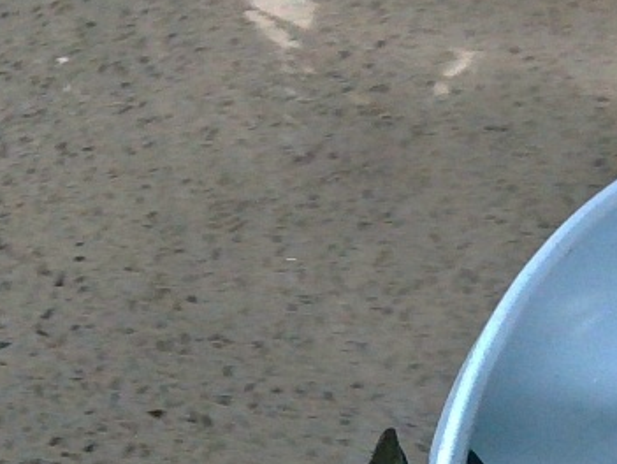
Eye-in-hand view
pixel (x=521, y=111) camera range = 0.200 m.
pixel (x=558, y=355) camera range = 0.120 m.
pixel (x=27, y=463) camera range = 0.150 m.
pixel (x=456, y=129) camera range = 0.196 m.
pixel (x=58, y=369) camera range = 0.160 m.
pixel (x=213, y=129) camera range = 0.189 m.
